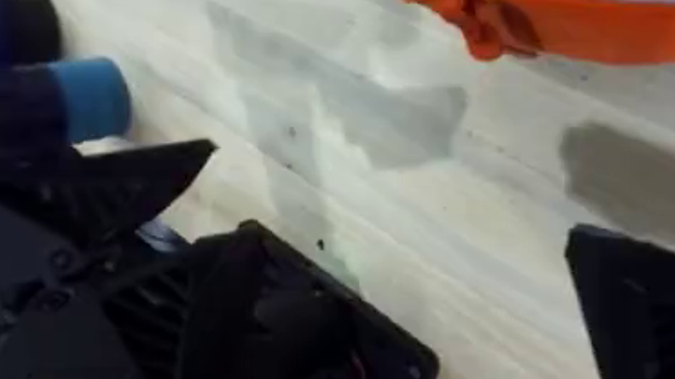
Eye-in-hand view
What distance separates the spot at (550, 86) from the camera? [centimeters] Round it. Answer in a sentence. The depth of the spot at (550, 86) is 32 cm.
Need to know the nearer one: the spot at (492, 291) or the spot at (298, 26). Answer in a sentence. Looking at the spot at (492, 291) and the spot at (298, 26), the camera sits closer to the spot at (492, 291).
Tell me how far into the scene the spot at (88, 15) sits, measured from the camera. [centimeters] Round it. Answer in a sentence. The spot at (88, 15) sits 65 cm from the camera.
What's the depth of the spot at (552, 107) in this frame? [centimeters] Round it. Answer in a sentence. The camera depth at the spot at (552, 107) is 33 cm.
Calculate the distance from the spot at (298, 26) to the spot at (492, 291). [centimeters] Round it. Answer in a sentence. As the crow flies, the spot at (298, 26) to the spot at (492, 291) is 21 cm.
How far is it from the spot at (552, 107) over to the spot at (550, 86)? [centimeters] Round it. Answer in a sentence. A string stretched from the spot at (552, 107) to the spot at (550, 86) would measure 1 cm.
